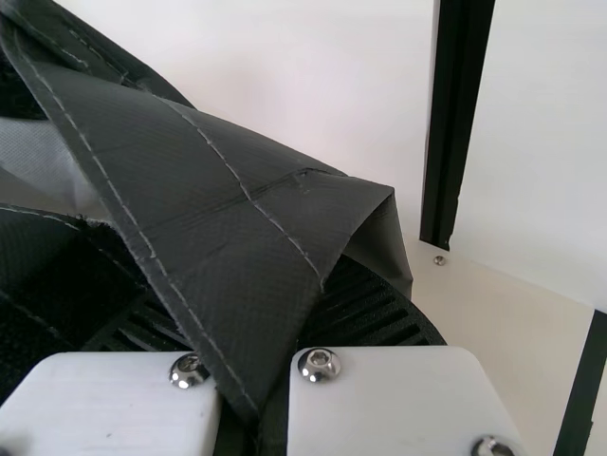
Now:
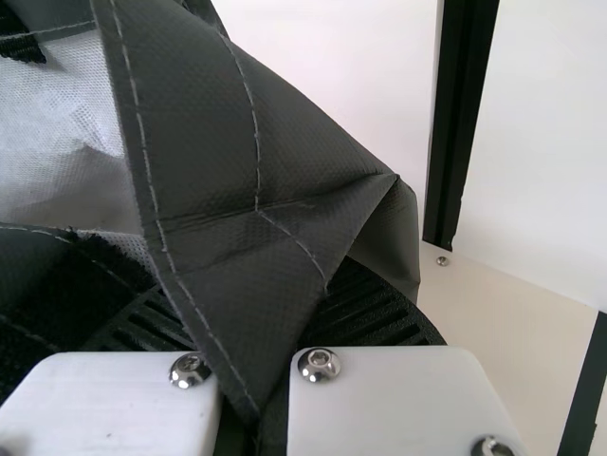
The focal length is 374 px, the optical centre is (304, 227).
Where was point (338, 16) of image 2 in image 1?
[335, 16]
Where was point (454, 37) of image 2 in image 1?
[451, 37]
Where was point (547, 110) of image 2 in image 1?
[543, 110]
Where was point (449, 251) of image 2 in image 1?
[446, 250]
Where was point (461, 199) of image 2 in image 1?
[458, 198]
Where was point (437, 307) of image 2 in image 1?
[435, 306]
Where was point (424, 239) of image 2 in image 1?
[421, 239]
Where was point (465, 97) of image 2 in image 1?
[461, 96]
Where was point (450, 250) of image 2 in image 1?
[447, 249]
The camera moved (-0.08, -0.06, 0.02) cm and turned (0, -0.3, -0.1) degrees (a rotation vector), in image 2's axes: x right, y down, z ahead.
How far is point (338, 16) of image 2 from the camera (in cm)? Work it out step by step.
In image 1: (335, 16)
Lens distortion: small
With the camera's turn undone = (335, 16) rotated by (0, 0.3, 0.1) degrees = (337, 16)
Shift in x = 337 - 338 = -1 px, too small to triangulate
Estimated depth ~ 34.1 cm
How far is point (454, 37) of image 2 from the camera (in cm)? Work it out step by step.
In image 1: (451, 37)
Lens distortion: small
With the camera's turn undone = (451, 37) rotated by (0, 0.3, 0.1) degrees = (454, 37)
Shift in x = 454 - 454 = 0 px, too small to triangulate
Estimated depth ~ 29.0 cm
